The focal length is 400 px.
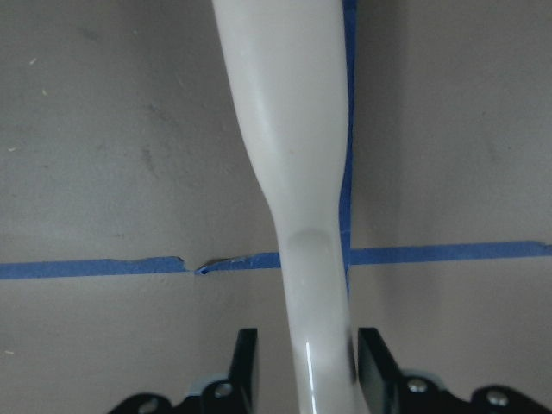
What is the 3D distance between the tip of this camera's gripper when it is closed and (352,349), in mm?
19

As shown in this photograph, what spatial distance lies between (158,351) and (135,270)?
0.06 m

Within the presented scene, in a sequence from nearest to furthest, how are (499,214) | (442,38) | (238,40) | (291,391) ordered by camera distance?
(238,40) → (442,38) → (499,214) → (291,391)

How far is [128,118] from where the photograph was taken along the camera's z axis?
18.3 cm

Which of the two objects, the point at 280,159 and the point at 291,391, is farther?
the point at 291,391

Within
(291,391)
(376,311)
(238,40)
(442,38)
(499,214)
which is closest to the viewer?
(238,40)

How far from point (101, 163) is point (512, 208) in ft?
0.67

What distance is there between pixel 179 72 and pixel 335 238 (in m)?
0.10

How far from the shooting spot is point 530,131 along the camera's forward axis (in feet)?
0.61

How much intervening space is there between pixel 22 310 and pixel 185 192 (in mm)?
122

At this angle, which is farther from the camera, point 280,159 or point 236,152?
point 236,152

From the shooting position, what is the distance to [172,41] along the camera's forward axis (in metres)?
0.17

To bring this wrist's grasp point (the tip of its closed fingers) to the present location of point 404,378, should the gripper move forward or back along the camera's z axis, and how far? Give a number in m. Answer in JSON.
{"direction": "back", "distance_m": 0.045}

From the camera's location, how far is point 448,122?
0.604 feet

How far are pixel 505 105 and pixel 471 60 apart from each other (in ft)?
0.09

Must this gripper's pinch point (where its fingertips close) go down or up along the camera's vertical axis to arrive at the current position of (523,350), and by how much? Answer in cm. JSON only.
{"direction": "down", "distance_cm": 2.8}

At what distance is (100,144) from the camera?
0.617 ft

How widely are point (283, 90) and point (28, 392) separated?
25.6 centimetres

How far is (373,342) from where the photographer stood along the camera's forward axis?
0.467 ft

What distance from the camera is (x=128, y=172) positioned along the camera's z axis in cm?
19.4

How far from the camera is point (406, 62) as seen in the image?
173mm

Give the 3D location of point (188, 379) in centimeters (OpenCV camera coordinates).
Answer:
(-5.5, 10.6, 24.8)

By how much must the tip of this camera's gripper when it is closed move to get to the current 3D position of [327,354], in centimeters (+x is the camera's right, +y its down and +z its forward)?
(0.6, -0.5, -1.6)

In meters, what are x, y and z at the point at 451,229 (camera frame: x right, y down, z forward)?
(0.090, 0.011, 0.206)

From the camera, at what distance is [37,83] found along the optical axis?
177 mm

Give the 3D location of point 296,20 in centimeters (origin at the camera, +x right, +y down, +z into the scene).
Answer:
(0.6, -5.5, 11.7)
